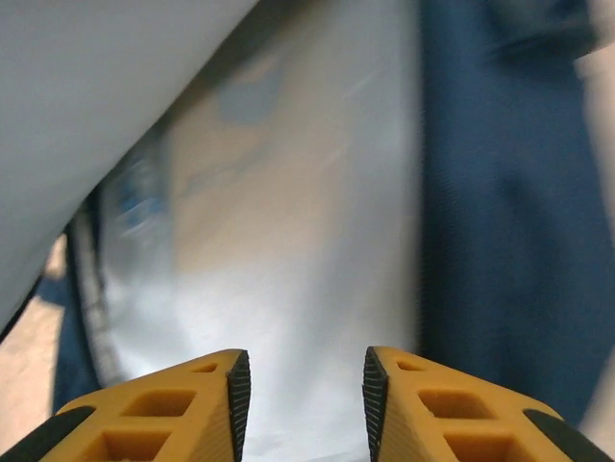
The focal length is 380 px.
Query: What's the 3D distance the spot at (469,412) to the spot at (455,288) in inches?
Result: Close to 3.6 inches.
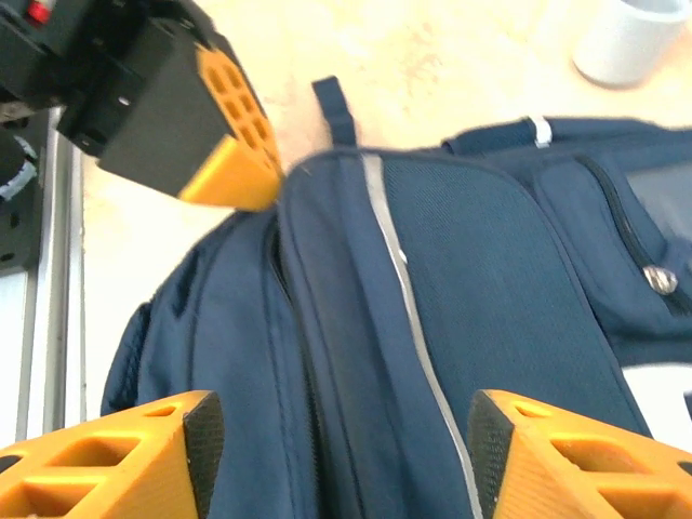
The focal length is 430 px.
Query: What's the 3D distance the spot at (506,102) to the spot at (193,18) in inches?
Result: Close to 12.9 inches.
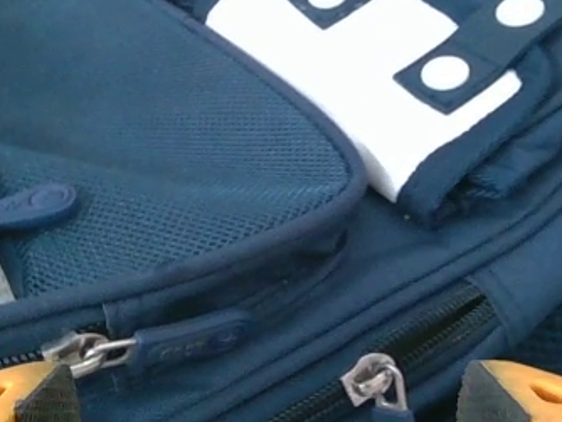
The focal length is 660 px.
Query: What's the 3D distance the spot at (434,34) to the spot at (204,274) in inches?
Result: Close to 4.7 inches.
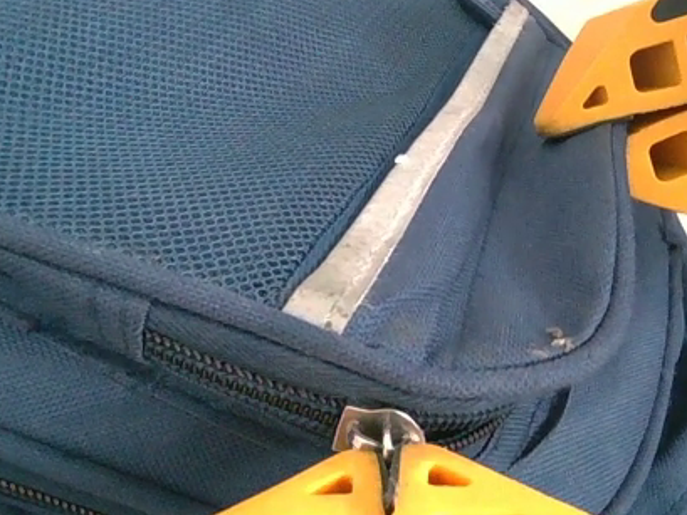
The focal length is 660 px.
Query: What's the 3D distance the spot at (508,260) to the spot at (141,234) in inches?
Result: Close to 2.8 inches.
